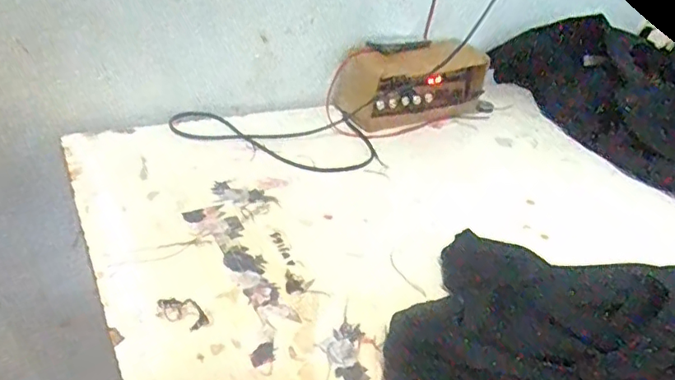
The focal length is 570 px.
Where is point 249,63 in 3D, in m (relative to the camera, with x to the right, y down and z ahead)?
(-0.101, -0.145, 0.656)

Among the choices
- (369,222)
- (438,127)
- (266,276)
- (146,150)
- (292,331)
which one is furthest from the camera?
(438,127)

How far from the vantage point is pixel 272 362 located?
40.1cm

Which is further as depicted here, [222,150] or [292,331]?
[222,150]

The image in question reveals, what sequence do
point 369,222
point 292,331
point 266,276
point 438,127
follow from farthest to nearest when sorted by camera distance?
1. point 438,127
2. point 369,222
3. point 266,276
4. point 292,331

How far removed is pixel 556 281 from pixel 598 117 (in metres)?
0.404

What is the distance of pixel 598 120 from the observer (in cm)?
75.8

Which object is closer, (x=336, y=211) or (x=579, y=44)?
(x=336, y=211)

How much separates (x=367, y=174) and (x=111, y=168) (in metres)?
0.259

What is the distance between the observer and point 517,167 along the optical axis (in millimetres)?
650

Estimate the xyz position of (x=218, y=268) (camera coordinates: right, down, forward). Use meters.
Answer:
(-0.098, 0.065, 0.469)

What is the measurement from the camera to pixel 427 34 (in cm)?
74.6

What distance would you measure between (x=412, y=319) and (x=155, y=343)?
18.4 cm

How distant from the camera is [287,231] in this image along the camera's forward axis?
51.8cm

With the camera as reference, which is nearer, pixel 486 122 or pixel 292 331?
pixel 292 331

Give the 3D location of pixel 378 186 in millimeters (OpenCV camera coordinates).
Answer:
(42, -4, 591)

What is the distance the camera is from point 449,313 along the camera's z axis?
402 mm

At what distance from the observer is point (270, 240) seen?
0.504 meters

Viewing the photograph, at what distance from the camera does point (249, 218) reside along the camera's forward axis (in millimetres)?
526

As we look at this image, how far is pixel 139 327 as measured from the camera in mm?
412

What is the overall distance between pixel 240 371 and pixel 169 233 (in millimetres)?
159

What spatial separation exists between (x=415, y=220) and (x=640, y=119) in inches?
14.59

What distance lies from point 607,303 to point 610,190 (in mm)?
261
